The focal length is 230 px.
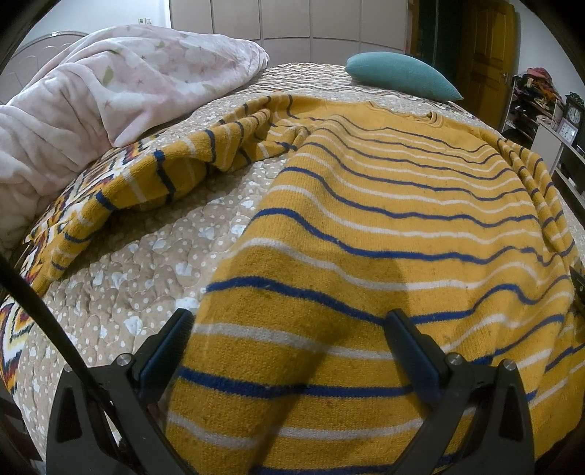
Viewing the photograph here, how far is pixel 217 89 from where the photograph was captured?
444 mm

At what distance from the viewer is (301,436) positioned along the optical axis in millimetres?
65

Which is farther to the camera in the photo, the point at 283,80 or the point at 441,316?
the point at 283,80

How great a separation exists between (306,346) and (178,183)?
0.431 ft

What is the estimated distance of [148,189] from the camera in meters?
0.119

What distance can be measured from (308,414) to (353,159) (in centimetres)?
19.4

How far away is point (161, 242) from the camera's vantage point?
142mm

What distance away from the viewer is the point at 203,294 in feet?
0.382

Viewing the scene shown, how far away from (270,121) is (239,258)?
0.754 ft

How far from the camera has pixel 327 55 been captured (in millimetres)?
1429

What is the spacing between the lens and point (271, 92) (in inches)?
18.32

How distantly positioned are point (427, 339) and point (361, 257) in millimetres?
62

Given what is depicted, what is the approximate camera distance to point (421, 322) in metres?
0.096

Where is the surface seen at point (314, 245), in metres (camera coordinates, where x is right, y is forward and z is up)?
(0.013, 0.115, 0.000)

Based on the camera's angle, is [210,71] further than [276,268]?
Yes

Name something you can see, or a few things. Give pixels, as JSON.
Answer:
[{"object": "pink floral blanket", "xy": [110, 99]}]

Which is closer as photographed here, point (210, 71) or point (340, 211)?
point (340, 211)

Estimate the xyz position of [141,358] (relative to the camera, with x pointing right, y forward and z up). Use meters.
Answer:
(-0.055, 0.063, -0.042)
